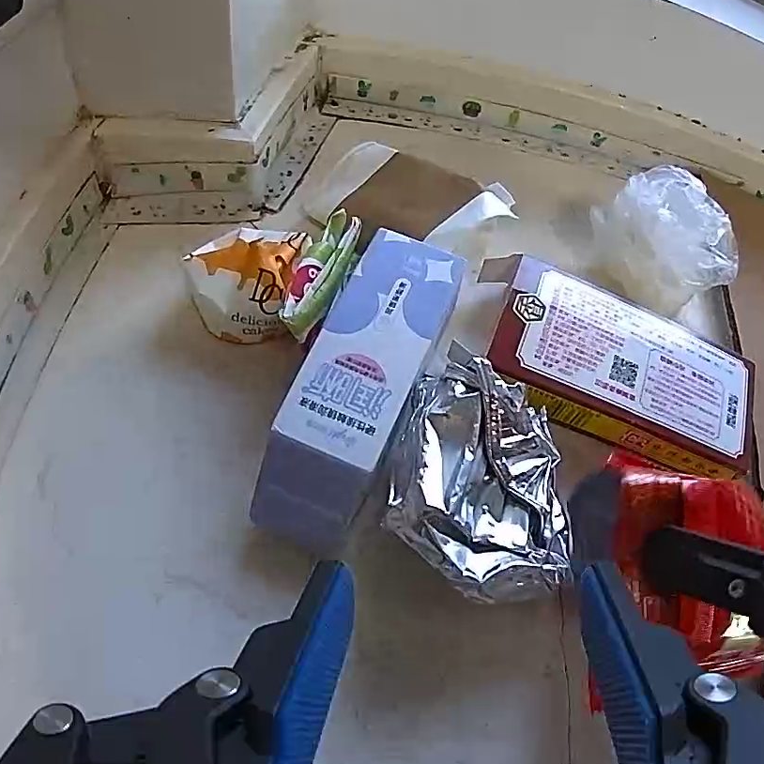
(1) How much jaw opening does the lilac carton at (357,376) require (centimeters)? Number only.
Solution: 3.7
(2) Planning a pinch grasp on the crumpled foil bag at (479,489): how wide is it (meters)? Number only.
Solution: 0.065
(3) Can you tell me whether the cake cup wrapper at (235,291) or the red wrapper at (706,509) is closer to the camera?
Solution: red wrapper
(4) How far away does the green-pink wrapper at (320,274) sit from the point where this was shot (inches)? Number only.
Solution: 7.6
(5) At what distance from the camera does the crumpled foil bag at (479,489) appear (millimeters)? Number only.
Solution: 168
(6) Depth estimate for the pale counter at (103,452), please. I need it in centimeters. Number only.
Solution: 19.0
